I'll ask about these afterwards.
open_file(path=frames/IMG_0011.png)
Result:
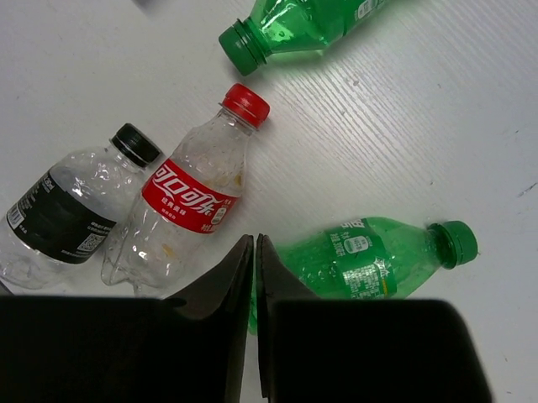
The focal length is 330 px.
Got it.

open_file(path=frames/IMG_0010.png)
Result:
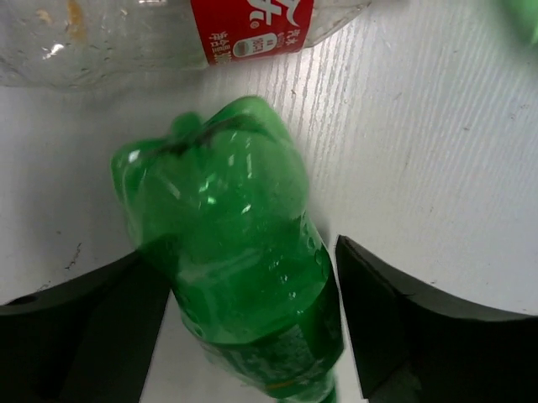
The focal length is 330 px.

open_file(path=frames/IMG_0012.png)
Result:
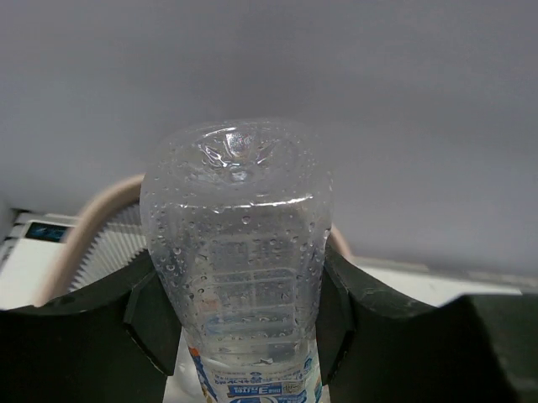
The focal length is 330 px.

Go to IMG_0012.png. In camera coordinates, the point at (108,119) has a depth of 43cm.
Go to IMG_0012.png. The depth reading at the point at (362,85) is 36cm.
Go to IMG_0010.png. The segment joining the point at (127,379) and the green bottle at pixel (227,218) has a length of 6cm.
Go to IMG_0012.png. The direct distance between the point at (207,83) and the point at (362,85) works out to 17cm.
